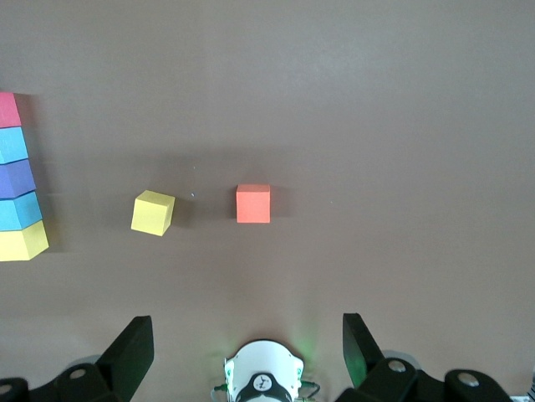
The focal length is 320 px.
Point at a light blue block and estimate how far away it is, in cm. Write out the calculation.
Location: (19, 213)
Edge pixels: (15, 198), (22, 228)
Size in the image = sqrt((22 - 15)^2 + (228 - 198)^2) = 31 px
True size ≈ 5.9 cm
Depth = focal length * true size / size in the image = 320 * 5.9 / 31 = 60.9 cm
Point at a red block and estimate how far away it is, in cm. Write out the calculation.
Location: (253, 197)
Edge pixels: (253, 184), (253, 223)
Size in the image = 223 - 184 = 39 px
True size ≈ 7.5 cm
Depth = focal length * true size / size in the image = 320 * 7.5 / 39 = 61.5 cm
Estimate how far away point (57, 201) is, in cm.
65.6
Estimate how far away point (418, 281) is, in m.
0.724
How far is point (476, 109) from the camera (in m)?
0.610
